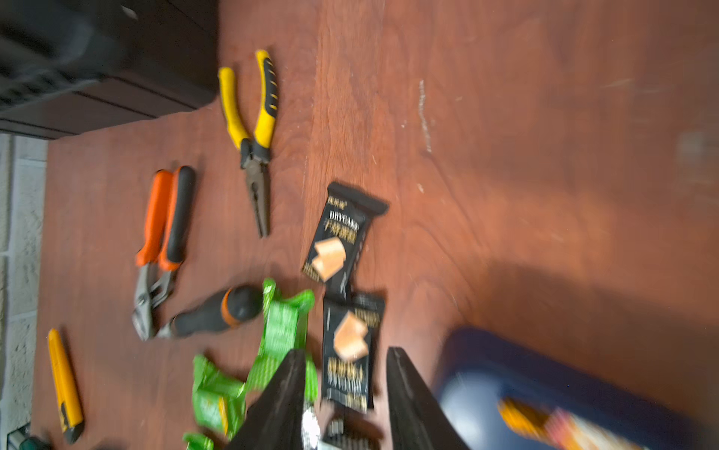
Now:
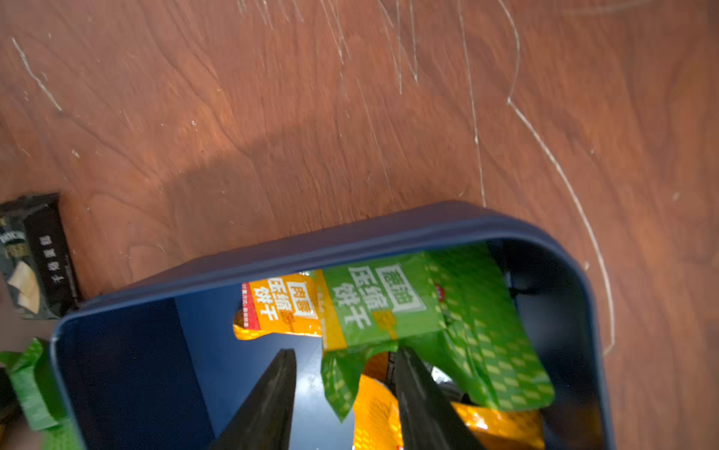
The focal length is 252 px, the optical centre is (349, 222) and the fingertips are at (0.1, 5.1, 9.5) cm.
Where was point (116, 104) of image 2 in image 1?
[486, 179]
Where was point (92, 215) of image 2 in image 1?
[403, 236]
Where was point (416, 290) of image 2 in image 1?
out of view
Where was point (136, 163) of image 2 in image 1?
[475, 229]
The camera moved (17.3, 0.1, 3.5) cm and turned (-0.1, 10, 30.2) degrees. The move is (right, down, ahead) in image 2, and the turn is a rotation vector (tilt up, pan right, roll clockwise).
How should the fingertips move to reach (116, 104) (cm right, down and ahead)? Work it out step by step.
In image 1: (486, 179)
Lens distortion: small
With the camera's turn undone = (486, 179) rotated by (0.1, -10, -30.2) degrees = (399, 133)
Parallax in x = 399 - 116 = 283 px
Pixels from centre = 399 - 349 = 50 px
Depth = (focal length × move right - pixels from centre × move ahead) / parallax = (252 × 17.3 - 50 × 3.5) / 283 = (4359.6 - 175) / 283 = 4184.6 / 283 = 14.8 cm
Right of the camera ≈ -13.8 cm
Down from the camera ≈ -6.5 cm
From the fingertips = (right, down, depth) - fingertips = (-13.8, -6.5, 14.8) - (0.1, 5.1, 9.5) = (-13.9, -11.6, 5.3) cm
Would the fingertips close on that exact spot? no
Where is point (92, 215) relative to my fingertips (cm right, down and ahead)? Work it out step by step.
In image 1: (403, 236)
Lens distortion: small
With the camera's turn undone = (403, 236) rotated by (0.1, -10, -30.2) degrees = (360, 218)
Parallax in x = 360 - 92 = 268 px
Pixels from centre = 360 - 349 = 11 px
Depth = (focal length × move right - pixels from centre × move ahead) / parallax = (252 × 17.3 - 11 × 3.5) / 268 = (4359.6 - 38.5) / 268 = 4321.1 / 268 = 16.1 cm
Right of the camera = (x - centre x) × depth / focal length = (92 - 349) × 16.1 / 252 = -16.4 cm
Down from the camera = (y - centre y) × depth / focal length = (215 - 222) × 16.1 / 252 = -0.4 cm
From the fingertips = (right, down, depth) - fingertips = (-16.4, -0.4, 16.1) - (0.1, 5.1, 9.5) = (-16.5, -5.5, 6.6) cm
Would the fingertips close on that exact spot? no
